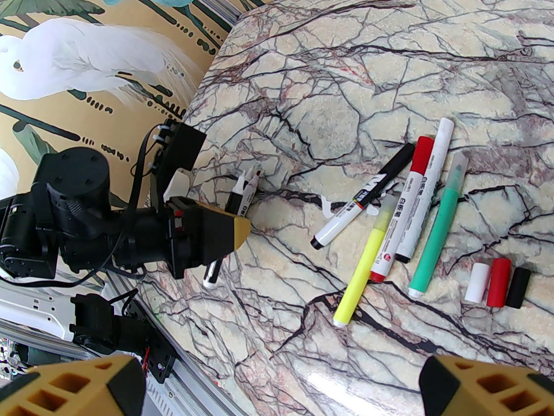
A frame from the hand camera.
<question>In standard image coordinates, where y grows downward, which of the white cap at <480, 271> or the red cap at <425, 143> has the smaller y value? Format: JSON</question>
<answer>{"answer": "the red cap"}</answer>
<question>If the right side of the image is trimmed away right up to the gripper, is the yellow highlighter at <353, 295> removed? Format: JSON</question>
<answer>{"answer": "yes"}</answer>
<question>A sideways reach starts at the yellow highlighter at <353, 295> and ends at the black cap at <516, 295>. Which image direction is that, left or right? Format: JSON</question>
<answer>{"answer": "right"}</answer>
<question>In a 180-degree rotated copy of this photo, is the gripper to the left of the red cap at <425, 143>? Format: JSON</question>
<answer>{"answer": "no"}</answer>
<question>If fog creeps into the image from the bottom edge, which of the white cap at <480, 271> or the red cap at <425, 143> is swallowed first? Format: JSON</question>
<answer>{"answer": "the white cap"}</answer>
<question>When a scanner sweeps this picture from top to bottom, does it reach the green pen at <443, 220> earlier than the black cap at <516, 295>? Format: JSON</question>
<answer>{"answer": "yes"}</answer>
